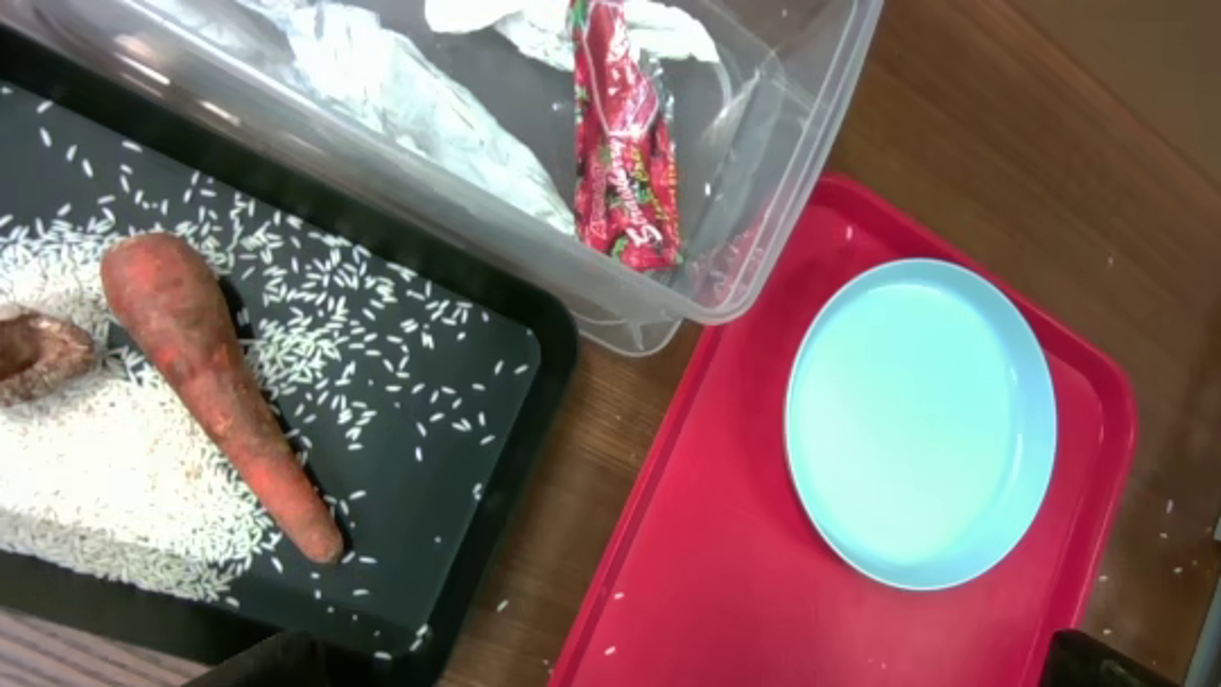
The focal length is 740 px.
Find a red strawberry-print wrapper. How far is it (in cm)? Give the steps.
Position in the image: (625, 204)
Edges: (576, 136), (669, 134)
Apparent size = √((669 - 576)² + (136 - 134)²) = 93 px
Actual size ≈ 4.6 cm
Depth = focal length · actual size / apparent size = 740 · 4.6 / 93 = 36.6 cm
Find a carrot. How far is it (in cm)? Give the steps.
Position in the image: (161, 290)
Edges: (124, 241), (313, 487)
Apparent size = √((313 - 124)² + (487 - 241)²) = 310 px
Actual size ≈ 11.4 cm
Depth = focal length · actual size / apparent size = 740 · 11.4 / 310 = 27.2 cm
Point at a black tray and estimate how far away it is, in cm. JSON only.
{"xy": [428, 532], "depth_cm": 33.4}
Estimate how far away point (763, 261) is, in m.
0.284
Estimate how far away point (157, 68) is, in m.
0.268
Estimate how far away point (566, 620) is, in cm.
35.8
